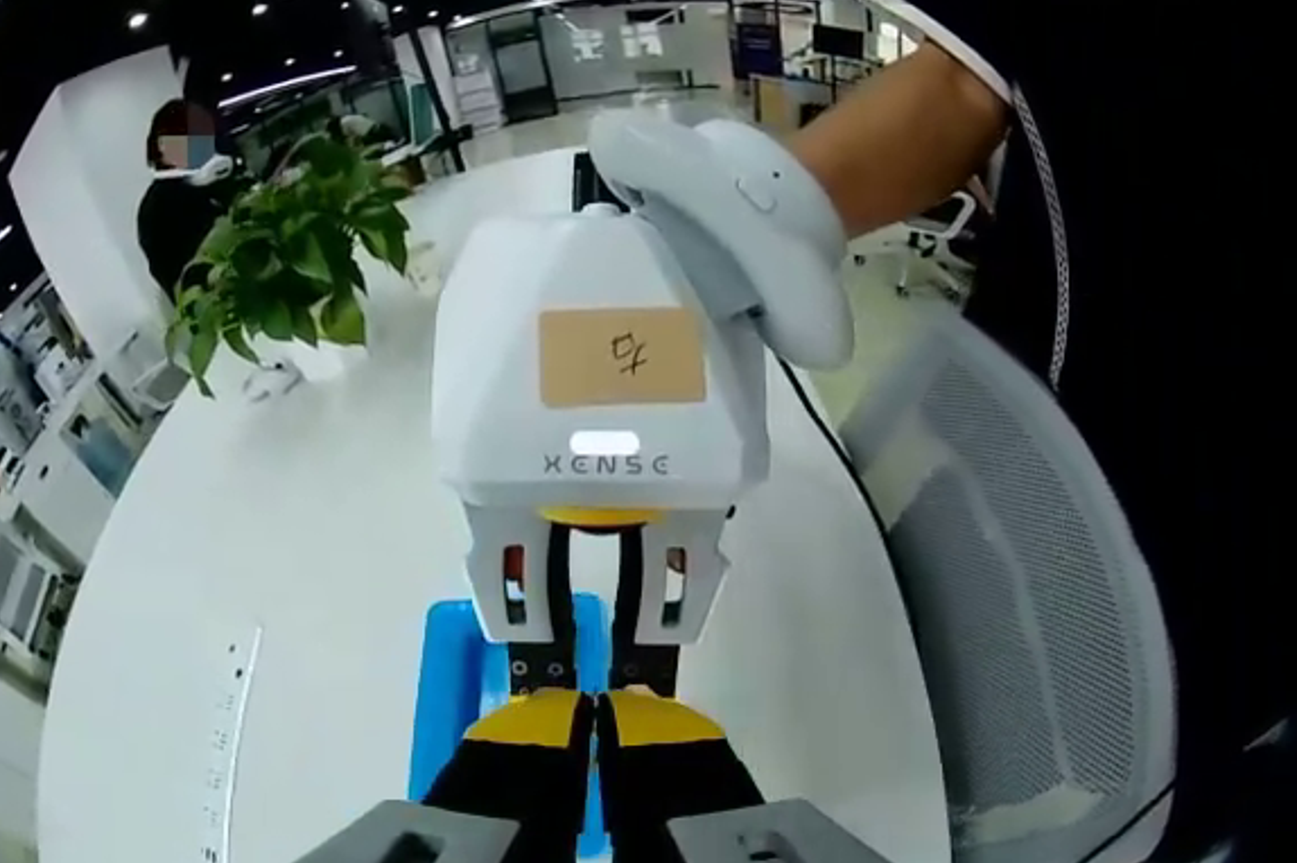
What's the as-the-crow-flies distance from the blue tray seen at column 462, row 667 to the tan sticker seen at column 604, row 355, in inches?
12.3 in
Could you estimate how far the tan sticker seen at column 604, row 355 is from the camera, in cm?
7.0 cm
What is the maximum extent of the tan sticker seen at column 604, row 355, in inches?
1.0 in
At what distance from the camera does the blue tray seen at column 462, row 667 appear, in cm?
32.2 cm
